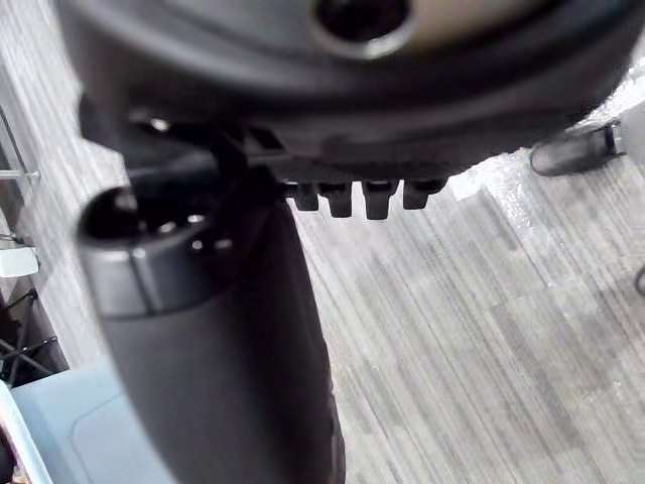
Estimate the depth separation of the point at (455, 390) relative to the point at (482, 258).
10.3 centimeters

For this image, is the camera closer to the point at (627, 224) or not, when compared with the point at (251, 156)? Yes or no?
No

Determine whether the point at (511, 271) is located at a distance greater than 42 centimeters from the camera. Yes or no?
Yes

